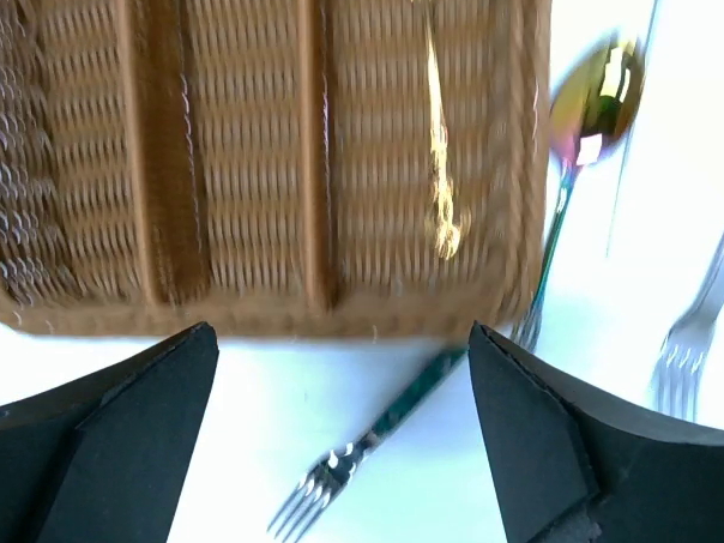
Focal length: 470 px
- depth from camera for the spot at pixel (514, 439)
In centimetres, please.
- About 10.7 cm.
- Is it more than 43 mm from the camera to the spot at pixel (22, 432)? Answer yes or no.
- Yes.
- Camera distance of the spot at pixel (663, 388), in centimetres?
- About 27.2 cm.
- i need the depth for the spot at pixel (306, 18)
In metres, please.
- About 0.251 m.
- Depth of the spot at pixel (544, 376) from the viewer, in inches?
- About 3.9 in.
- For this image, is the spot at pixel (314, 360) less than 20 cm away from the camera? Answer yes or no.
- No.
